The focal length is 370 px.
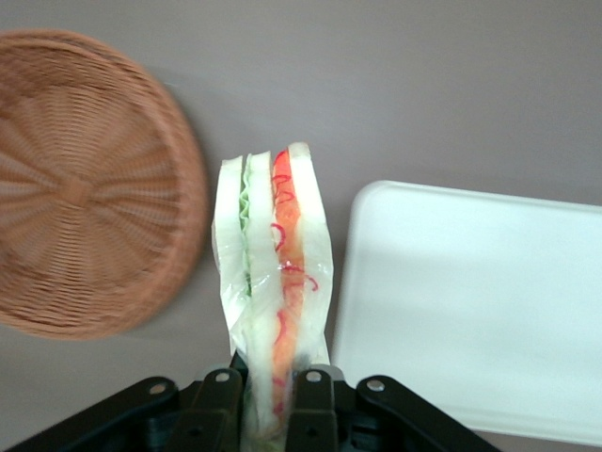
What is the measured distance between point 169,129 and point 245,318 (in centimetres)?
25.2

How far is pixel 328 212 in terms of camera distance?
391 millimetres

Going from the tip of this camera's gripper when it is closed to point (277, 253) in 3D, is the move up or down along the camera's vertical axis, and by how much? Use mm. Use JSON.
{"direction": "up", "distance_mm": 44}

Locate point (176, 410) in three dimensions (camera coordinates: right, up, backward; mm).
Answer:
(-38, -53, -107)

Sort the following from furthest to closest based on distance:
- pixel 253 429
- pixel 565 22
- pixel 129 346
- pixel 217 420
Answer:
pixel 129 346, pixel 565 22, pixel 253 429, pixel 217 420

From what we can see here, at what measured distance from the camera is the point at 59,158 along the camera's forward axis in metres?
0.377

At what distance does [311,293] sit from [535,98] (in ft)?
1.193

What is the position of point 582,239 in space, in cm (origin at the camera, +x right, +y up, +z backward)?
(29.6, -0.9, -38.4)

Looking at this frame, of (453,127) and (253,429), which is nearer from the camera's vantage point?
(253,429)

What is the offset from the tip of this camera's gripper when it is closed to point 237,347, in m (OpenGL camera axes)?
(-0.012, 0.009, 0.030)

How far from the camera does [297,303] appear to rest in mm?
132

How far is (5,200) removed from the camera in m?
0.385

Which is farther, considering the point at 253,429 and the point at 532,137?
the point at 532,137

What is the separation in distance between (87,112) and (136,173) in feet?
0.258

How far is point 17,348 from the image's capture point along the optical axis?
1.390 ft

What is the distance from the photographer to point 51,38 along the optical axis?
319 millimetres

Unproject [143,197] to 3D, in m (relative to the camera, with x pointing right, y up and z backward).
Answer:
(-0.167, 0.035, -0.379)

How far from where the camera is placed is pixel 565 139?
37.1cm

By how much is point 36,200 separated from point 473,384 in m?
0.521

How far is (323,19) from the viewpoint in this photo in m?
0.362

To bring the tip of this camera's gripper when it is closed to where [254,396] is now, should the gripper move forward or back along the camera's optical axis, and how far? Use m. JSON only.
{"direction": "back", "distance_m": 0.046}

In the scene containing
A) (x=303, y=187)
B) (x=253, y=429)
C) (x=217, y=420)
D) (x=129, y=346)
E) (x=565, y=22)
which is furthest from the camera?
(x=129, y=346)

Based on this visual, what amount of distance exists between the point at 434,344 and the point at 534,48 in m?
0.322

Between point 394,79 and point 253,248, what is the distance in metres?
0.299

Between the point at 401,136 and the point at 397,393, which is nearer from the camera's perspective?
the point at 397,393

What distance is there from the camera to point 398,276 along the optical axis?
397 millimetres

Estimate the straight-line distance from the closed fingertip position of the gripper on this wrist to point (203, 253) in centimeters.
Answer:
25.6
